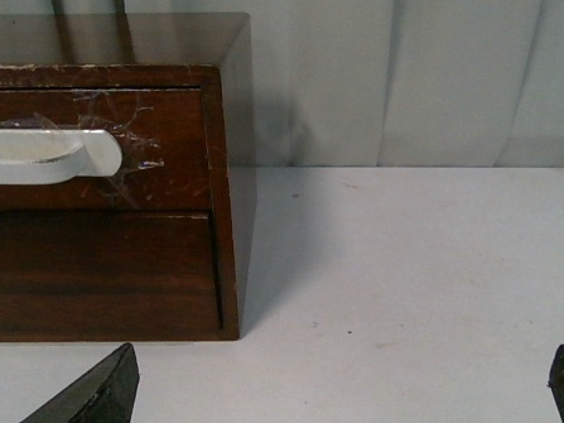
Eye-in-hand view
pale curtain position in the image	column 457, row 48
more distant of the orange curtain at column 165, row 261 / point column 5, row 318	Not in this picture.
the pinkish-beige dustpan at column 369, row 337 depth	No pinkish-beige dustpan visible.
